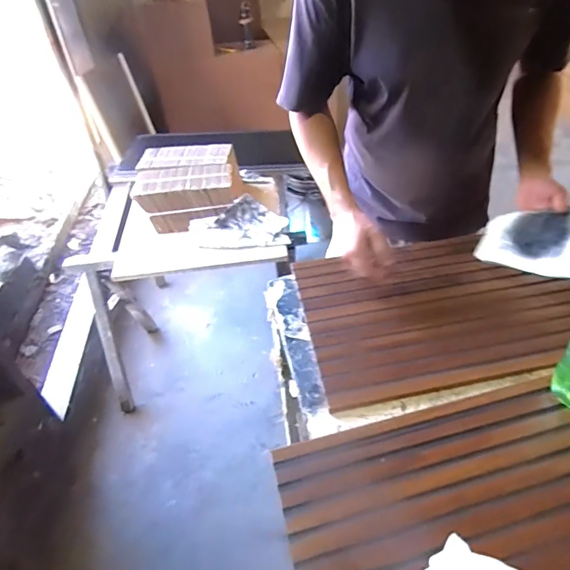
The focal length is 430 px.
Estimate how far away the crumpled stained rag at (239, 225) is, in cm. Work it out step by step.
Edge pixels: (188, 227), (288, 219)
True size ≈ 33.1 cm
Size in pixels = sqrt((288 - 188)^2 + (227 - 219)^2) = 100 px
Depth = focal length * true size / size in pixels = 430 * 33.1 / 100 = 142.3 cm
